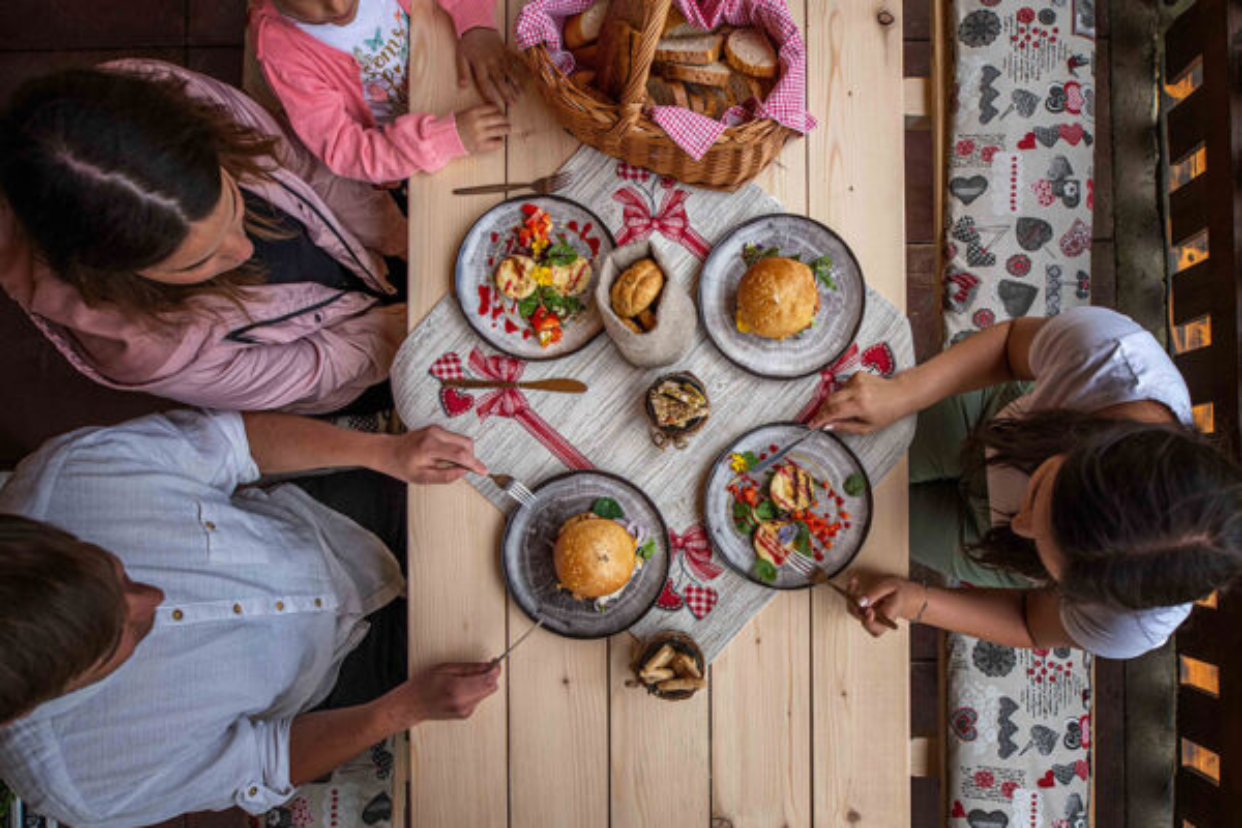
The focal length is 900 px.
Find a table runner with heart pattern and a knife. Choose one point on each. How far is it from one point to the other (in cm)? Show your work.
Table runner with heart pattern: at (622, 396), depth ≈ 144.4 cm
Knife: at (522, 386), depth ≈ 145.0 cm
Gap across the image ≈ 16.1 cm
Depth gap = 145.0 − 144.4 = 0.6 cm
Straight-line distance = √(gap across the image² + depth gap²) = √(16.1² + 0.6²) = 16.1 cm
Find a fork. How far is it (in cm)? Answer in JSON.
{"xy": [533, 185], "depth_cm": 147.5}
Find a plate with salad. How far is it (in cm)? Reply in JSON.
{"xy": [826, 286], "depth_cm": 143.5}
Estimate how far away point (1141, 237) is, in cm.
200.6
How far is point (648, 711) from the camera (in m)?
1.456
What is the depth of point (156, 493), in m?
1.374
